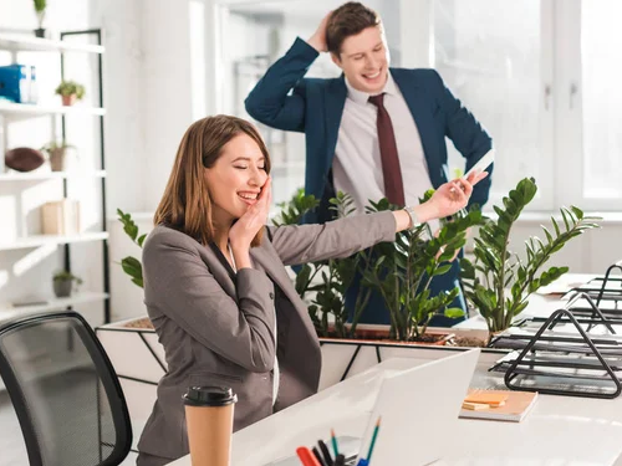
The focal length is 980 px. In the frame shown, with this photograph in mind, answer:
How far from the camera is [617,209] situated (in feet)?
16.7

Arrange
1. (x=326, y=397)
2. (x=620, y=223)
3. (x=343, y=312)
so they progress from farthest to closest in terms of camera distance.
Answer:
1. (x=620, y=223)
2. (x=343, y=312)
3. (x=326, y=397)

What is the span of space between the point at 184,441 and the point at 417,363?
0.56 meters

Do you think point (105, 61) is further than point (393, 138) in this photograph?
Yes

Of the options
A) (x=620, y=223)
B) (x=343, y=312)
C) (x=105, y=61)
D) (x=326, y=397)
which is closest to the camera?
(x=326, y=397)

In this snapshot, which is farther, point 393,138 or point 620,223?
point 620,223

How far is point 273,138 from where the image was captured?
5.84m

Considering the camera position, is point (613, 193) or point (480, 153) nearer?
point (480, 153)

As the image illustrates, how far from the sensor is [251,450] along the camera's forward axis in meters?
1.50

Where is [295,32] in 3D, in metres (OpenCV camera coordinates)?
(-0.09, -1.19, 5.84)

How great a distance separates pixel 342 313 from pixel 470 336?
13.9 inches

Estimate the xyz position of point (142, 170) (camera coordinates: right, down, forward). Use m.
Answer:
(-1.03, -0.38, 6.00)

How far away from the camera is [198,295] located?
1.84m

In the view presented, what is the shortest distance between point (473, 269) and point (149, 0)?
399cm

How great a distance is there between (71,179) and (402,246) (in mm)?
3386

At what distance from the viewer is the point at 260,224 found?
1.99 m

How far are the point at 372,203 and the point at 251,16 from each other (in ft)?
12.1

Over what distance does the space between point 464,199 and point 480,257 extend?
152mm

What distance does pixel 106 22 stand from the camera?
5672 mm

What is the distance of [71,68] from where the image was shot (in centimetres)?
541

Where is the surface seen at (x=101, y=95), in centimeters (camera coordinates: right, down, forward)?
(-114, -75, 530)

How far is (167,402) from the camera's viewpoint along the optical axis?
1.87 metres

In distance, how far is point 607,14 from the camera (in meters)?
5.05
